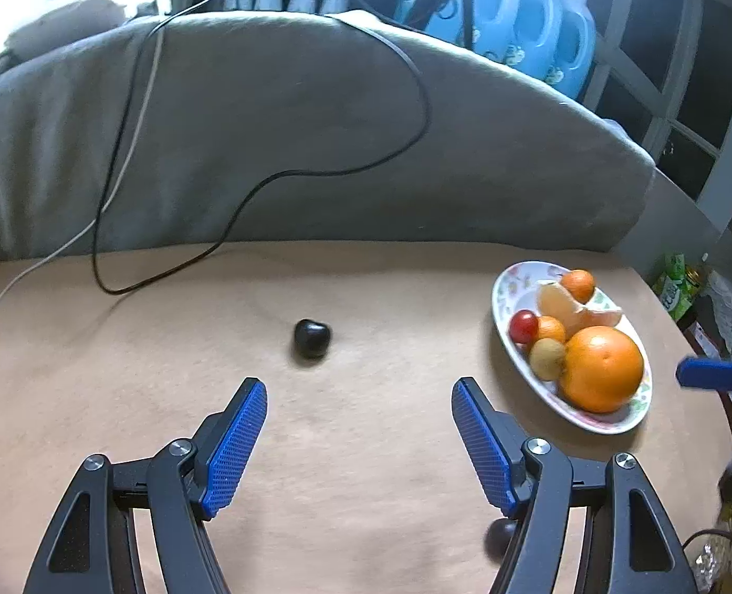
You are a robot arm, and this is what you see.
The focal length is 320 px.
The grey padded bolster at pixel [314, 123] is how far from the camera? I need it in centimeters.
20.8
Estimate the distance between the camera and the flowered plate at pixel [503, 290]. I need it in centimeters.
24.9
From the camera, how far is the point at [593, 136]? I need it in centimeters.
25.9
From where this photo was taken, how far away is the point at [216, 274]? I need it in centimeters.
23.2
